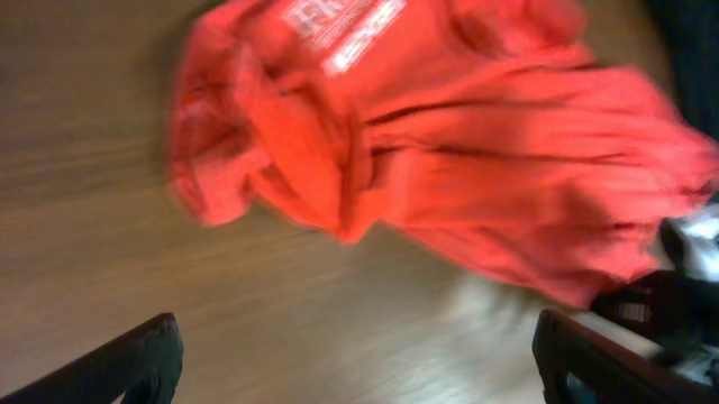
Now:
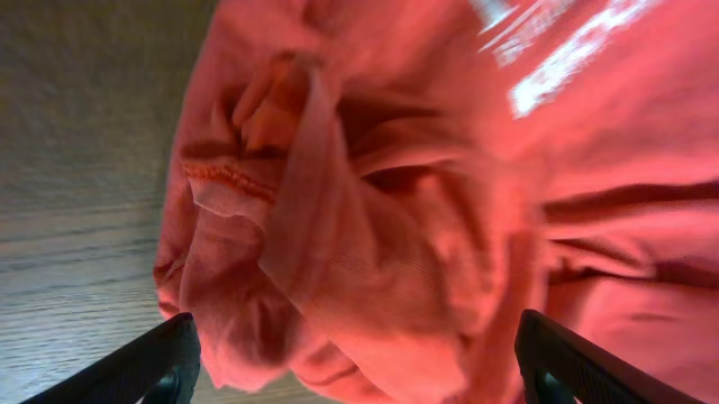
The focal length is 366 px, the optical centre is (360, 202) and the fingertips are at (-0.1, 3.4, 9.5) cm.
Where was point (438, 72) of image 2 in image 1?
[296, 53]
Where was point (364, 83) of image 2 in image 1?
[267, 59]
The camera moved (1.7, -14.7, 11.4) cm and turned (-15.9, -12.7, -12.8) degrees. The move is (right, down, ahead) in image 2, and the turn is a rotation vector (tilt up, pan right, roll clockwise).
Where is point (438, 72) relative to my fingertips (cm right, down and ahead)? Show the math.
In image 1: (296, 53)
Lens distortion: small
Corrected for the turn = (296, 53) rotated by (15.9, 12.7, 12.8) degrees = (427, -86)
Shift in y = -86 − 72 = -158 px
Pixels from centre = -86 − 202 = -288 px
Depth = (focal length × move down − pixels from centre × move ahead) ÷ shift = (366 × (-14.7) − (-288) × 11.4) ÷ (-158) = (-5380.2 − (-3283.2)) ÷ (-158) = -2097 ÷ (-158) = 13.3 cm
Right of the camera = (x − centre x) × depth ÷ focal length = (438 − 360) × 13.3 ÷ 366 = 2.8 cm
Down from the camera = (y − centre y) × depth ÷ focal length = (72 − 202) × 13.3 ÷ 366 = -4.7 cm
Offset = (right, down, depth) − fingertips = (2.8, -4.7, 13.3) − (-0.1, 3.4, 9.5) = (2.9, -8.1, 3.8) cm
Between the fingers? no
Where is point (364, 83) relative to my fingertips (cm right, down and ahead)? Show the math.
In image 1: (267, 59)
Lens distortion: small
Corrected for the turn = (267, 59) rotated by (15.9, 12.7, 12.8) degrees = (392, -82)
Shift in y = -82 − 83 = -165 px
Pixels from centre = -82 − 202 = -284 px
Depth = (focal length × move down − pixels from centre × move ahead) ÷ shift = (366 × (-14.7) − (-284) × 11.4) ÷ (-165) = (-5380.2 − (-3237.6)) ÷ (-165) = -2142.6 ÷ (-165) = 13.0 cm
Right of the camera = (x − centre x) × depth ÷ focal length = (364 − 360) × 13.0 ÷ 366 = 0.1 cm
Down from the camera = (y − centre y) × depth ÷ focal length = (83 − 202) × 13.0 ÷ 366 = -4.2 cm
Offset = (right, down, depth) − fingertips = (0.1, -4.2, 13.0) − (-0.1, 3.4, 9.5) = (0.2, -7.6, 3.5) cm
Between the fingers? no
